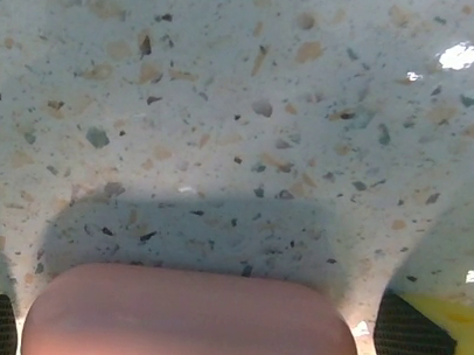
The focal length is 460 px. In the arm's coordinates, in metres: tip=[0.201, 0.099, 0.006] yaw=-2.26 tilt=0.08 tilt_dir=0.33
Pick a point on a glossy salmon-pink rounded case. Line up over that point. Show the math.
Glossy salmon-pink rounded case: pixel (189, 335)
Going straight down, the gripper lands at: (197, 316)
Gap right in the image ≈ -0.001 m
Gap up in the image ≈ 0.009 m (as if seen from straight overhead; perspective puts the point's pixel below the landing spot)
Image right, in the arm's axes = (cos(yaw), sin(yaw)) = (cos(-2.26), sin(-2.26)) = (-0.636, -0.772)
Image up, in the arm's axes = (-sin(yaw), cos(yaw)) = (0.772, -0.636)
Move = gap right · image right + gap up · image up = -0.001 · (-0.636, -0.772) + 0.009 · (0.772, -0.636) = (0.008, -0.005) m
Target = tip + move = (0.201, 0.099) + (0.008, -0.005) = (0.209, 0.094) m
Distance to move = √(0.008² + (-0.005)²) = 0.009 m
Lined up before the move (within 0.02 m)? 0.009 < 0.02, so yes
